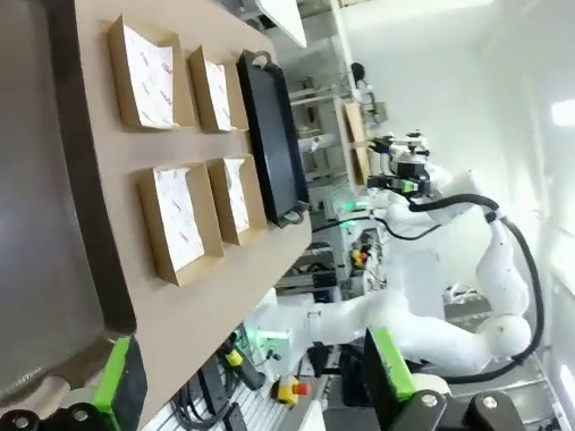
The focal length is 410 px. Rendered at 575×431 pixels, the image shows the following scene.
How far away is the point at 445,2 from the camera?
373.7 cm

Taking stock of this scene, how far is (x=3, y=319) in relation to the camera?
0.848ft

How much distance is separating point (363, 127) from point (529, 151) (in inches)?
84.36

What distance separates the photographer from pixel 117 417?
0.303ft

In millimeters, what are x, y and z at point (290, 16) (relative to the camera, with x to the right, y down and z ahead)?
(20, -781, 1487)

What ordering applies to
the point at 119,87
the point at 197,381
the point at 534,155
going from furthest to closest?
the point at 534,155, the point at 197,381, the point at 119,87

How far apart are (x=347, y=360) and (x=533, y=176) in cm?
256.7

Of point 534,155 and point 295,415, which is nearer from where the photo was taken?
point 295,415

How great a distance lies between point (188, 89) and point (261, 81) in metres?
0.410

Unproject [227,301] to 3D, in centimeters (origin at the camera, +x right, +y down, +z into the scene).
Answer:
(-9.4, 13.5, 63.2)

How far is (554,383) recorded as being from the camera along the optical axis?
3.315 metres

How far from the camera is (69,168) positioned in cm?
35.0

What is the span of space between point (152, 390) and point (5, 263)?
23.2cm

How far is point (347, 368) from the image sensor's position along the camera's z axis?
3221mm

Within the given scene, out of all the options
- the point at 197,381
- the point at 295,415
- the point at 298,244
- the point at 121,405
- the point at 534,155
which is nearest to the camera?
the point at 121,405

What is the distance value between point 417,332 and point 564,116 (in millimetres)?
2937

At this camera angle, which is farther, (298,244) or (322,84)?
(322,84)

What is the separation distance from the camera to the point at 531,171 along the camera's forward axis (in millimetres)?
3690

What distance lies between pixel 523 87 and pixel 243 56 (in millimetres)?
3695

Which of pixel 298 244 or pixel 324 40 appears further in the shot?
pixel 324 40

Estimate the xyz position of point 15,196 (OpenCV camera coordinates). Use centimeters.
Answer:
(-22.4, -1.5, 28.8)

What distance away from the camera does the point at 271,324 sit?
3.456 ft

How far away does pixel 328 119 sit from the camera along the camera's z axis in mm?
2792
